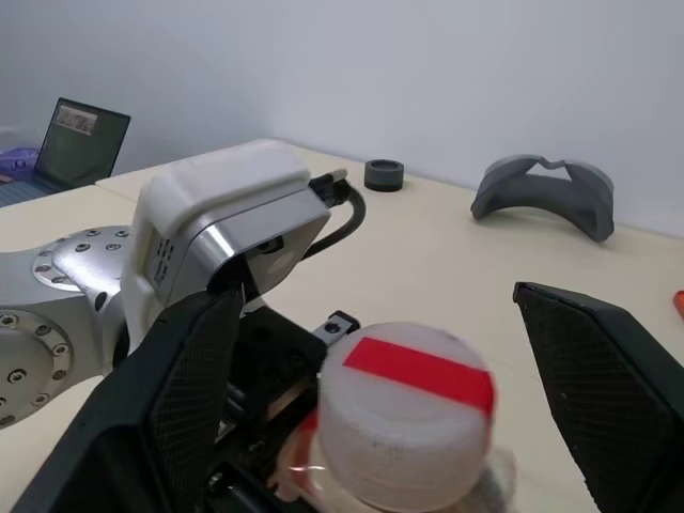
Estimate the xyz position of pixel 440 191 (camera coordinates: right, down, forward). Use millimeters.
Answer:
(163, -104, 667)

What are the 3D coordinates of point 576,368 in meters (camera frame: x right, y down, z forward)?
(0.045, 0.021, 0.078)

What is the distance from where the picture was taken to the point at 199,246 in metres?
0.107

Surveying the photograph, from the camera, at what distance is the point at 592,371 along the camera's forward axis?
7.3cm

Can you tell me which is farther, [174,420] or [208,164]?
[208,164]

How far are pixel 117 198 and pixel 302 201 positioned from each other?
1.973 feet

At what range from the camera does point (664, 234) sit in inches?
22.16

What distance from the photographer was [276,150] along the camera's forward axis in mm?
127

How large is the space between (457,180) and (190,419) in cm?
68.4

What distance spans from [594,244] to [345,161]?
1.388 feet

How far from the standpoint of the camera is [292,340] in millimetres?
150

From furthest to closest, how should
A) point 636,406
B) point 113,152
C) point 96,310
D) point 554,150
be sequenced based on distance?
point 113,152 > point 554,150 > point 96,310 > point 636,406

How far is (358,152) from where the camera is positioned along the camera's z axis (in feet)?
2.562

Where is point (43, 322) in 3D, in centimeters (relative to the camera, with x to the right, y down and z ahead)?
(-12.2, 2.7, 17.2)

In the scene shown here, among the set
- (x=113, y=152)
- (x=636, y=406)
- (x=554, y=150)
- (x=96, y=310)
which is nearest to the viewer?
(x=636, y=406)

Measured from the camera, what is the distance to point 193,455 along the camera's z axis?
7.0 cm

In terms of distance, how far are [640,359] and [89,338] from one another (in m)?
0.203

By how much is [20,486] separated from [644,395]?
1.060 feet

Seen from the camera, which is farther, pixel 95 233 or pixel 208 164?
pixel 95 233

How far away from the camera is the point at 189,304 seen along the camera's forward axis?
0.082 meters

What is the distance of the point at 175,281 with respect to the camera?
0.119 meters

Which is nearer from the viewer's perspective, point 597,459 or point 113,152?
point 597,459

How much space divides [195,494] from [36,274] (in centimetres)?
15.9
